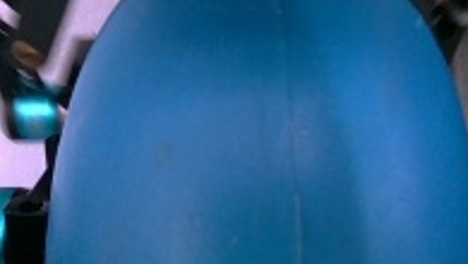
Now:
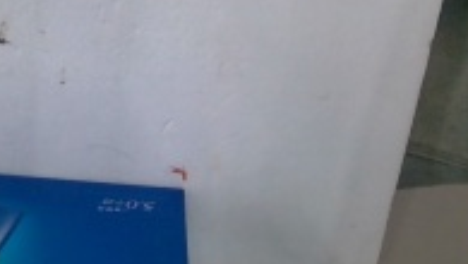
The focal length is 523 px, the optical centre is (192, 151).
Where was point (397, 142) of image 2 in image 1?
hidden
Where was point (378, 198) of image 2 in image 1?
hidden
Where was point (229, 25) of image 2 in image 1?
hidden
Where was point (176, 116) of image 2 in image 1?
hidden
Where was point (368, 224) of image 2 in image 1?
out of view
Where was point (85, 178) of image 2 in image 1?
out of view
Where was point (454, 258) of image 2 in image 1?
out of view
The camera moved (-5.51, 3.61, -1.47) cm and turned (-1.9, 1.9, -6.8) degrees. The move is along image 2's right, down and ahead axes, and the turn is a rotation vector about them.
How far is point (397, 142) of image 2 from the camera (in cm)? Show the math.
Same point in image 1: hidden, so can't triangulate
Depth ≈ 33.8 cm
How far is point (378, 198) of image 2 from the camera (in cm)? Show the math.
Same point in image 1: hidden, so can't triangulate
Depth ≈ 35.2 cm
